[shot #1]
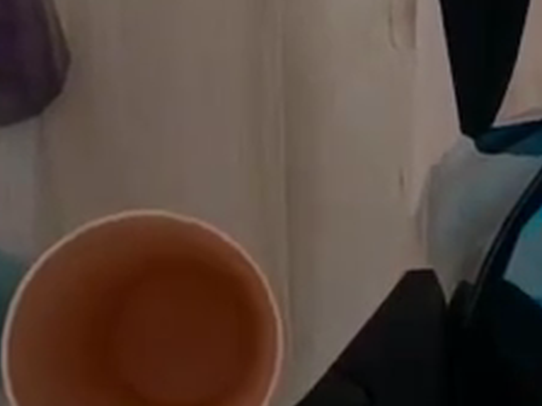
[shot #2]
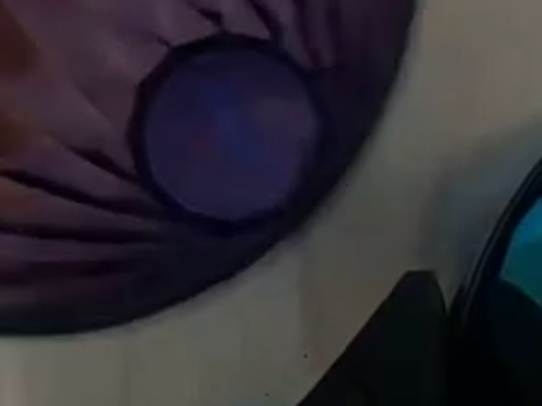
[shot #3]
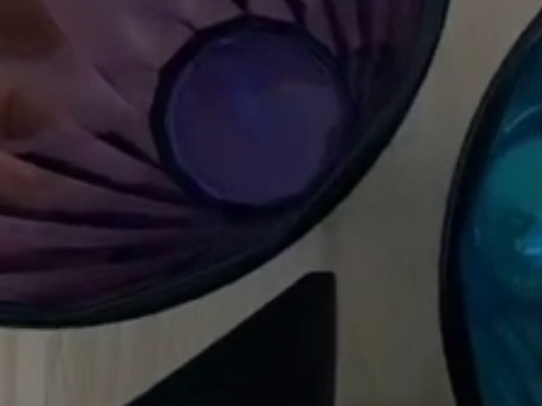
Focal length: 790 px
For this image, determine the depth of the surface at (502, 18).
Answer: approx. 9.3 inches
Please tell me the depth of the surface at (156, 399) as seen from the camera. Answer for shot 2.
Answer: approx. 9.7 inches
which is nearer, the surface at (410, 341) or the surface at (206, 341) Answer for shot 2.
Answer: the surface at (410, 341)
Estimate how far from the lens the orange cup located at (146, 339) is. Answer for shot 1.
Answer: approx. 13.7 inches
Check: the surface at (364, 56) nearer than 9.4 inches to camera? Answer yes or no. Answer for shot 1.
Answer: no
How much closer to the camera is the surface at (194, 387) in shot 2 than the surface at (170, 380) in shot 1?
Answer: 3.9 inches
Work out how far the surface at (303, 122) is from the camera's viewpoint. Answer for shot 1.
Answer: approx. 16.3 inches
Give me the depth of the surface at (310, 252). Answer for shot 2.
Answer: approx. 9.7 inches
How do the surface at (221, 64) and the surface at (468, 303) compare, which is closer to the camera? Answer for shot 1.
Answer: the surface at (468, 303)
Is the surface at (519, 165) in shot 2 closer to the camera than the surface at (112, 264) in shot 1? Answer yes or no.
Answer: yes
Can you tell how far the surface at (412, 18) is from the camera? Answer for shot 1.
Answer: approx. 16.9 inches
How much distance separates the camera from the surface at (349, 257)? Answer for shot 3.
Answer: approx. 9.4 inches
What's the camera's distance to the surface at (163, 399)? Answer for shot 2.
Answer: approx. 9.7 inches
